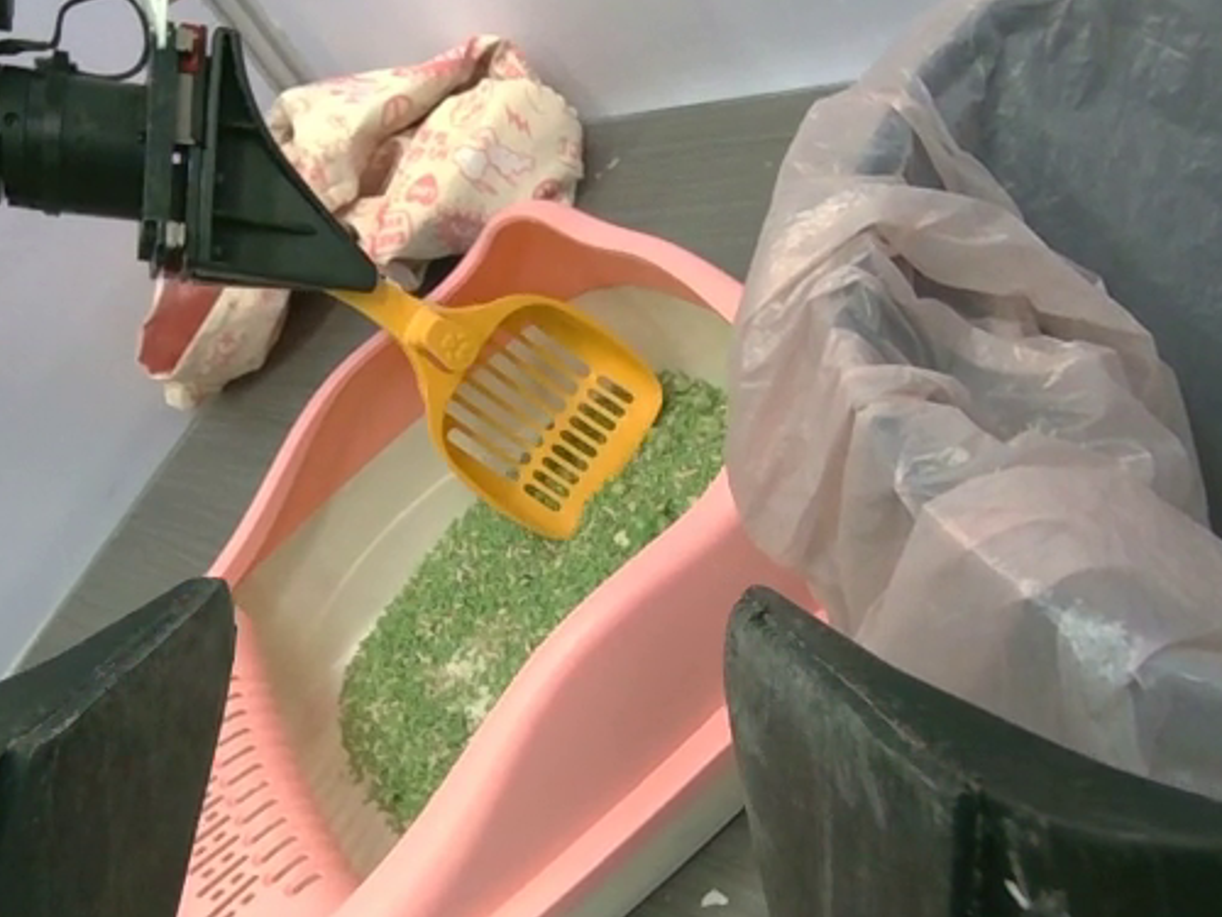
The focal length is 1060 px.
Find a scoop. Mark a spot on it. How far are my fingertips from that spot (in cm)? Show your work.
Where the fingertips would meet: pixel (471, 604), depth ≈ 14.9 cm
Scoop: pixel (538, 390), depth ≈ 53.8 cm
Forward = object depth - fingertip depth = 53.8 - 14.9 = 38.9 cm
Right of the fingertips ≈ 2.6 cm
Down from the fingertips ≈ -6.1 cm
Total distance = √(forward² + right² + down²) = √(38.9² + 2.6² + (-6.1)²) = 39.5 cm
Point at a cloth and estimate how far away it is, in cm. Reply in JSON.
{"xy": [431, 143], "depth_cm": 77.0}
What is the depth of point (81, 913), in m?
0.096
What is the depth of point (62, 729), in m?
0.091
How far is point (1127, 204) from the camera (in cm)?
23.8
